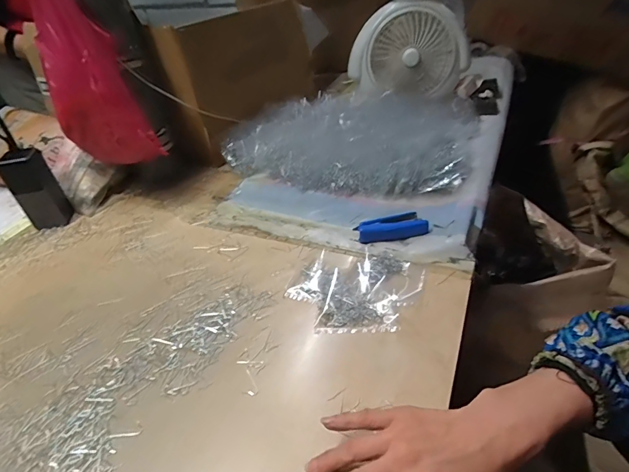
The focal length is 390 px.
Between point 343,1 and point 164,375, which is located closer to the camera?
point 164,375

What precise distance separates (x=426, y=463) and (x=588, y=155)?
1046mm

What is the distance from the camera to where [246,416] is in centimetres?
37.9

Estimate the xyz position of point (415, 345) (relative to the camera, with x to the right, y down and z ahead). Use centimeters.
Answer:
(10.9, 11.8, 42.1)

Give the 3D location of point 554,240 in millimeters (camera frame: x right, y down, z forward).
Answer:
(485, 10, 788)

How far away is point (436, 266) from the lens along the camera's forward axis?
509 mm

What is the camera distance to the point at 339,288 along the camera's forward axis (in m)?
0.485

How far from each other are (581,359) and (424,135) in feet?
1.564

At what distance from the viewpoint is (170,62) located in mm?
662

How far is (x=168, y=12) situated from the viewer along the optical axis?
181.4cm

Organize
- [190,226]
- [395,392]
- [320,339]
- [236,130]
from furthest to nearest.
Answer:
[236,130] → [190,226] → [320,339] → [395,392]

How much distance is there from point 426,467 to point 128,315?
1.277 ft

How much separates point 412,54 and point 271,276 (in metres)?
0.579

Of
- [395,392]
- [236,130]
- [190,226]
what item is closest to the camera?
[395,392]

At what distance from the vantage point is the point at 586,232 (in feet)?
4.497

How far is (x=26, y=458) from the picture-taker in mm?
364

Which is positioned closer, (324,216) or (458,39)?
(324,216)

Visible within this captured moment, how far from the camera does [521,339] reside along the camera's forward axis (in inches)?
28.51

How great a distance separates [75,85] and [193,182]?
25.0 centimetres

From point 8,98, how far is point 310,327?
1.294 m

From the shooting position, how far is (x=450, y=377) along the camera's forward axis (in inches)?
15.16

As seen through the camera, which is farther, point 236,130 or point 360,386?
point 236,130

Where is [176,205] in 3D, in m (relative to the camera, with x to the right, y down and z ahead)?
(-0.243, -0.054, 0.688)
